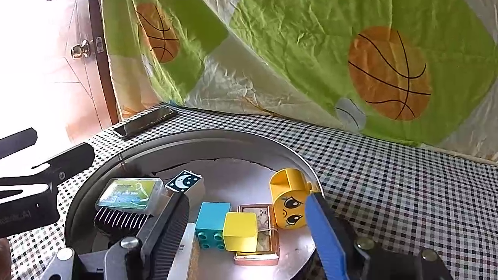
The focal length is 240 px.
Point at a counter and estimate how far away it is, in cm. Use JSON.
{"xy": [415, 197], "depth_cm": 25.9}
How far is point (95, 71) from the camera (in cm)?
66.7
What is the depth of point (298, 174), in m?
0.223
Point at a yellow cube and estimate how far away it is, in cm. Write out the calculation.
Pixel: (240, 232)
Endpoints: (222, 232), (258, 232)
Size in the image = 258 - 222 = 36 px
True size ≈ 3.1 cm
Distance = focal length × true size / size in the image = 240 × 3.1 / 36 = 20.7 cm
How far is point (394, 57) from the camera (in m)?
0.306
